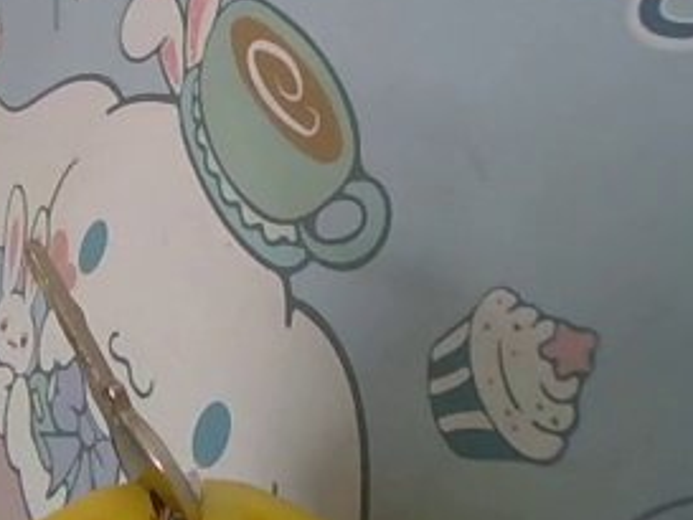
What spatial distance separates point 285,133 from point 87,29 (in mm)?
48

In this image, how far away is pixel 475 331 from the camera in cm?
8.9

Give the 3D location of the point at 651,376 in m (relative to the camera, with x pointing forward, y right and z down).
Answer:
(0.079, 0.022, 0.008)

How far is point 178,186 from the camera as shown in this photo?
0.396 ft

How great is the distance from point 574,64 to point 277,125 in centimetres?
3.5

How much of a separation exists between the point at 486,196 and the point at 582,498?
0.083 feet

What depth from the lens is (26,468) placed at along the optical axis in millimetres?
140

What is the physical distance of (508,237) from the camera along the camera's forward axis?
88 mm

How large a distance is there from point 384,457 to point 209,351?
27mm

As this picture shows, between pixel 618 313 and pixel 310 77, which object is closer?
pixel 618 313

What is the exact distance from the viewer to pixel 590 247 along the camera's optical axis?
83 mm

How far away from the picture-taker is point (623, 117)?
0.081 metres

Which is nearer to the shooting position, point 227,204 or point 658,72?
point 658,72

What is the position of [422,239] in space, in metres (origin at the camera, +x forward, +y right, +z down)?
(0.094, 0.007, -0.002)

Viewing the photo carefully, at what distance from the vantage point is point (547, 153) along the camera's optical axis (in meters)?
0.086

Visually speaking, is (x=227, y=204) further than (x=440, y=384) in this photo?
Yes

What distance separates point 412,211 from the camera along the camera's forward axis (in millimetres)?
95
